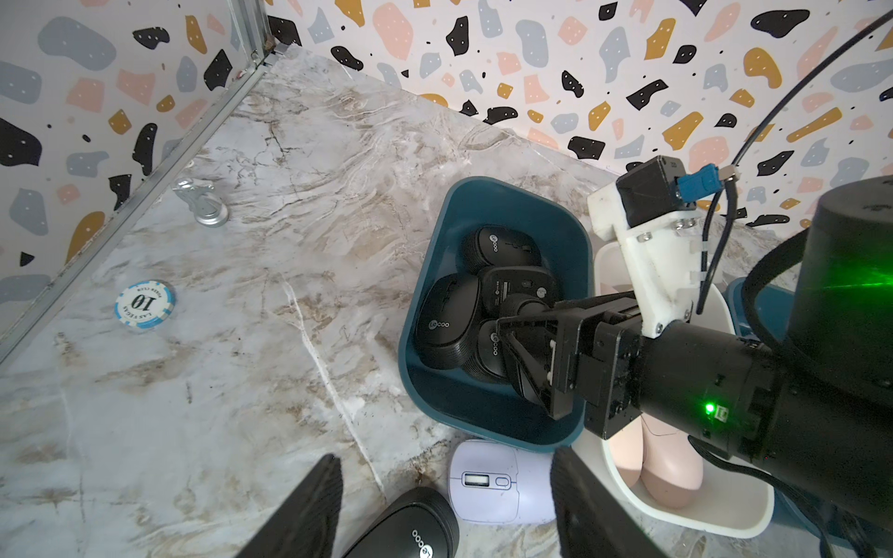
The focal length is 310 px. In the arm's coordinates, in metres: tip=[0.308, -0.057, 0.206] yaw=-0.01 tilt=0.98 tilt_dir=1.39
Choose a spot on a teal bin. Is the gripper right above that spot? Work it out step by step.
Teal bin: at (485, 409)
Where the gripper would land: (386, 469)
Gap right in the image ≈ 0.089 m
Gap up in the image ≈ 0.046 m
Image right, in the arm's axes = (cos(yaw), sin(yaw)) = (cos(-0.01), sin(-0.01)) = (1.000, -0.010)
Image up, in the arm's axes = (-sin(yaw), cos(yaw)) = (0.010, 1.000)
Move = gap right * image right + gap up * image up = 0.089 * (1.000, -0.010) + 0.046 * (0.010, 1.000) = (0.089, 0.045) m
New position = tip + move = (0.308, -0.057) + (0.089, 0.045) = (0.397, -0.012) m
Length of the move = sqrt(0.089^2 + 0.045^2) = 0.100 m
Lined up (within 0.02 m)? 0.100 >= 0.02, so no
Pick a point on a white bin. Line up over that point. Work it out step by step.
White bin: at (730, 508)
Where the gripper would land: (386, 469)
Gap right in the image ≈ 0.298 m
Gap up in the image ≈ -0.030 m
Image right, in the arm's axes = (cos(yaw), sin(yaw)) = (cos(-0.01), sin(-0.01)) = (1.000, -0.010)
Image up, in the arm's axes = (-sin(yaw), cos(yaw)) = (0.010, 1.000)
Move = gap right * image right + gap up * image up = 0.298 * (1.000, -0.010) + (-0.030) * (0.010, 1.000) = (0.298, -0.033) m
New position = tip + move = (0.308, -0.057) + (0.298, -0.033) = (0.606, -0.090) m
Length of the move = sqrt(0.298^2 + (-0.033)^2) = 0.300 m
Lined up to begin with (within 0.02 m)? 0.300 >= 0.02, so no
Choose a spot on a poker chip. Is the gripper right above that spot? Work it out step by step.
Poker chip: at (147, 301)
Where the gripper would land: (386, 469)
Gap right in the image ≈ -0.216 m
Gap up in the image ≈ 0.122 m
Image right, in the arm's axes = (cos(yaw), sin(yaw)) = (cos(-0.01), sin(-0.01)) = (1.000, -0.010)
Image up, in the arm's axes = (-sin(yaw), cos(yaw)) = (0.010, 1.000)
Move = gap right * image right + gap up * image up = -0.216 * (1.000, -0.010) + 0.122 * (0.010, 1.000) = (-0.215, 0.124) m
New position = tip + move = (0.308, -0.057) + (-0.215, 0.124) = (0.093, 0.067) m
Length of the move = sqrt((-0.215)^2 + 0.124^2) = 0.248 m
Lined up (within 0.02 m)? 0.248 >= 0.02, so no
